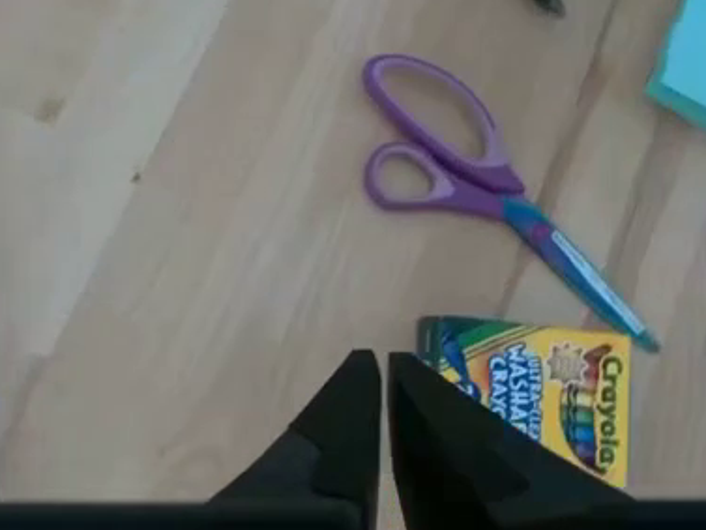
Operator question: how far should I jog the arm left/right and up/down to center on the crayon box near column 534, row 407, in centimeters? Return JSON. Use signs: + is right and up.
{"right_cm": 8.3, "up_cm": -9.6}

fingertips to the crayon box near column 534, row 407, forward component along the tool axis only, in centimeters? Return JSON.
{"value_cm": 14.3}

